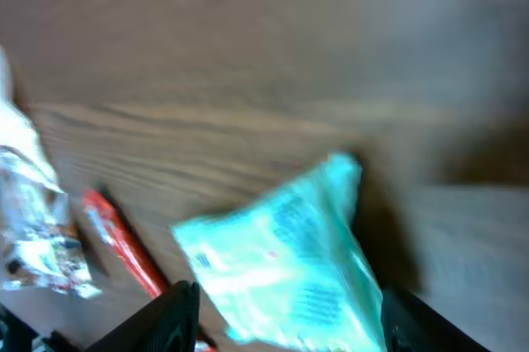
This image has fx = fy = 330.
If I'm looking through this camera, how far away is the packet at pixel [276, 257]?
a. 27 cm
b. 14 cm
Answer: b
